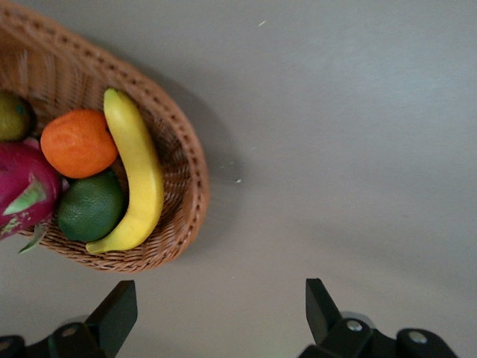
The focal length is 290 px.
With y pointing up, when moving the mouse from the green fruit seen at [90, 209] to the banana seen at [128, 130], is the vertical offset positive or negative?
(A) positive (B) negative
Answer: A
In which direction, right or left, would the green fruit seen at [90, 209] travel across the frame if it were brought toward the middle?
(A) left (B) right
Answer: B
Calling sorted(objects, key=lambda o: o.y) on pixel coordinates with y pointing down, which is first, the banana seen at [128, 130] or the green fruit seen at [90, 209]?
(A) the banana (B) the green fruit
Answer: A
